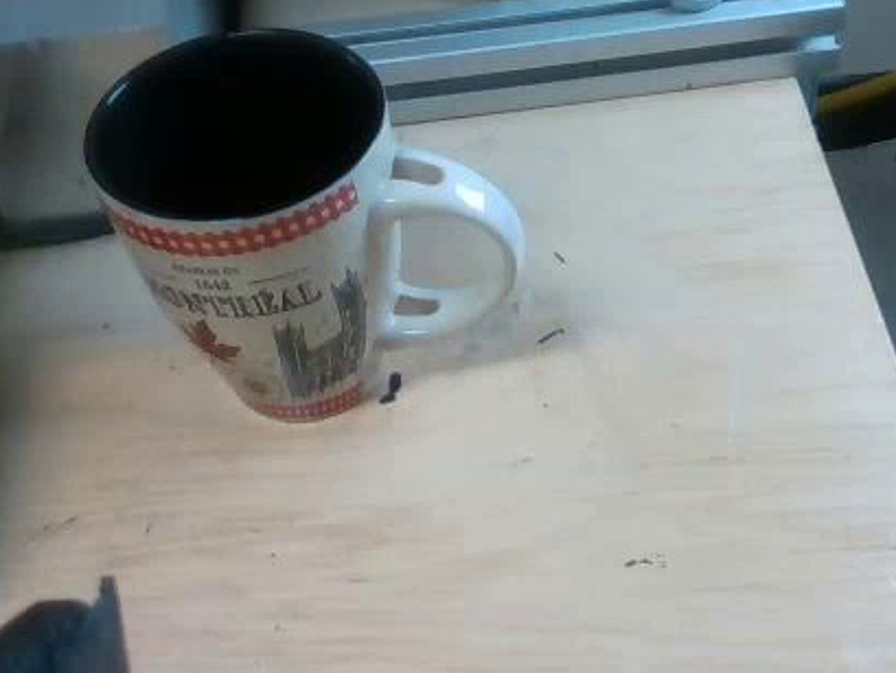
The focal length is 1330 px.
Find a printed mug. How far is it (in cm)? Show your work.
Location: (248, 165)
Edge pixels: (187, 42), (396, 342)
Apparent size = sqrt((396 - 187)**2 + (342 - 42)**2) = 366 px
Physical size ~ 10.6 cm
Depth = focal length * physical size / apparent size = 1330 * 10.6 / 366 = 38.5 cm
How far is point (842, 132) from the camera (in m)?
1.584
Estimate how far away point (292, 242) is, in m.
0.352
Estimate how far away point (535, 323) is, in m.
0.450
